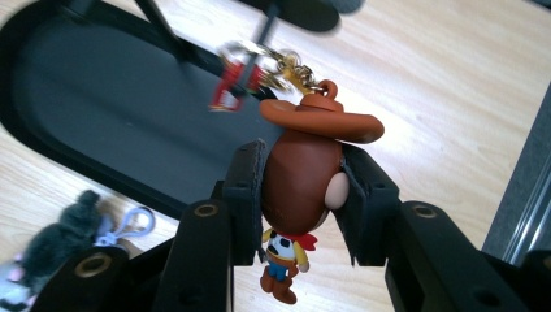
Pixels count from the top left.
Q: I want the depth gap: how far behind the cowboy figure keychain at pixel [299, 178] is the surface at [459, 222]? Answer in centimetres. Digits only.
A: 21.5
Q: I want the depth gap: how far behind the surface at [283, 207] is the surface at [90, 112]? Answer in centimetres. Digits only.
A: 20.0
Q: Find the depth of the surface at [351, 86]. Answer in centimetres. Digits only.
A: 30.0
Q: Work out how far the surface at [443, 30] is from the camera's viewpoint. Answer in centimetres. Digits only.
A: 30.7
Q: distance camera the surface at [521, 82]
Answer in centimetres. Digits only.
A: 31.0
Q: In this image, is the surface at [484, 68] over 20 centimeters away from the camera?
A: Yep.
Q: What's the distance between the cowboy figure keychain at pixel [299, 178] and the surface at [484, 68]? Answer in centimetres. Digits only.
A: 33.2
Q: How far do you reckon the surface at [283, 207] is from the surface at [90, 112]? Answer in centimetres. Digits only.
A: 28.3
